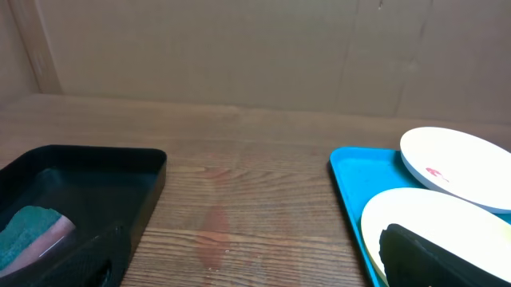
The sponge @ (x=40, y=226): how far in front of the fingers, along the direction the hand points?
12.2 cm

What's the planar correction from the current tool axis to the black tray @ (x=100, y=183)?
left 21.3 cm, down 13.1 cm

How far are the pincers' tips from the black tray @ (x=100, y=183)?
33.5 cm

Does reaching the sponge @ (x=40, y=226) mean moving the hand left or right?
left

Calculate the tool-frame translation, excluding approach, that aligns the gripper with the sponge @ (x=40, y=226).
left 21.4 cm, down 11.4 cm

